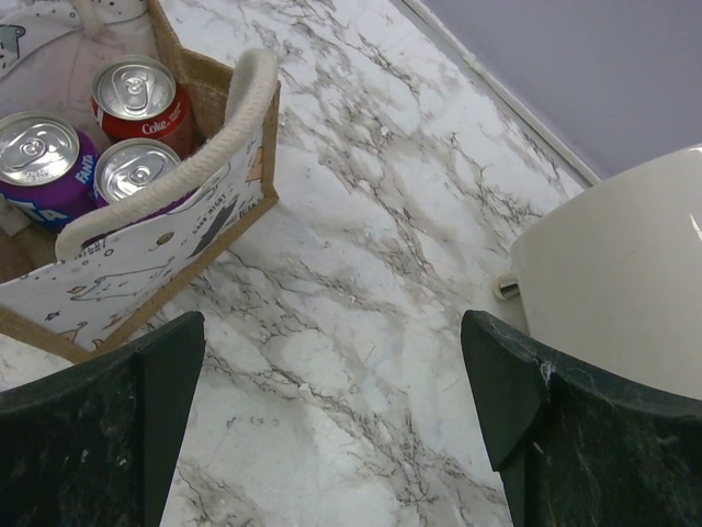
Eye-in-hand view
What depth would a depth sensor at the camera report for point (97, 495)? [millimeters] 84mm
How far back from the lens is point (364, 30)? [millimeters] 512mm
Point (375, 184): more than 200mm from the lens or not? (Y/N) Y
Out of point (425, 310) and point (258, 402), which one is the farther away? Point (425, 310)
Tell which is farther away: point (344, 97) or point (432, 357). Point (344, 97)
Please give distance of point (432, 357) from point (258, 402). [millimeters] 163mm
